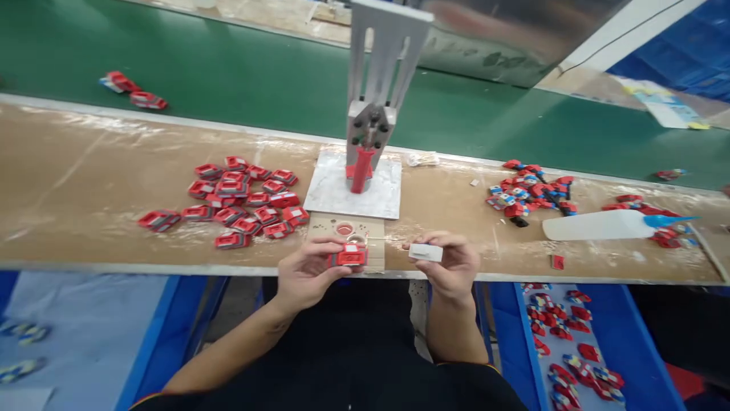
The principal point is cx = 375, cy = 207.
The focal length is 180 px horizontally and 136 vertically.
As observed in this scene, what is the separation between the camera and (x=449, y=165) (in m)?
0.49

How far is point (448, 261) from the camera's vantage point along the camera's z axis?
237 mm

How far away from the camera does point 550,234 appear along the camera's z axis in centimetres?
46.4

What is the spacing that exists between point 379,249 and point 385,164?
0.26 meters

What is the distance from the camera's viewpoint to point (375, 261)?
1.158 ft

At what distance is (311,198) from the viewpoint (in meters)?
0.37

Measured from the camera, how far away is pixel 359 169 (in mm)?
239

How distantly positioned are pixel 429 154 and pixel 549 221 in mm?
386

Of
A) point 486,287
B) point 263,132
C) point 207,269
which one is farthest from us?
point 486,287

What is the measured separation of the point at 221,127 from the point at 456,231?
661mm

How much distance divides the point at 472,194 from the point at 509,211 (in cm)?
11.0

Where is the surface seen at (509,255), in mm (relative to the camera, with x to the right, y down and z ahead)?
(315, 151, 419)

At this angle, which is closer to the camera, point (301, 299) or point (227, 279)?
point (301, 299)

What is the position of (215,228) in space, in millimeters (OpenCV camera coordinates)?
(-297, 55, 332)

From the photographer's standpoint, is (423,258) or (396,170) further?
(396,170)

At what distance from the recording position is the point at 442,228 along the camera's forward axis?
415 millimetres

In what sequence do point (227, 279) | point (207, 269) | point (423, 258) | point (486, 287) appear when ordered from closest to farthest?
point (423, 258) → point (207, 269) → point (227, 279) → point (486, 287)

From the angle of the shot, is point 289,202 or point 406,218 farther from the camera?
point 406,218

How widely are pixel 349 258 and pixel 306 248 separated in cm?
5.2

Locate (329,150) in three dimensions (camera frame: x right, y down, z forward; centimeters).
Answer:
(-11.1, -18.0, 43.2)

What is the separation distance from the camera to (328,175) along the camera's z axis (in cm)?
39.9

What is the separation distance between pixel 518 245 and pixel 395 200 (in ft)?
1.11

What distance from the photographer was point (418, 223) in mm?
408
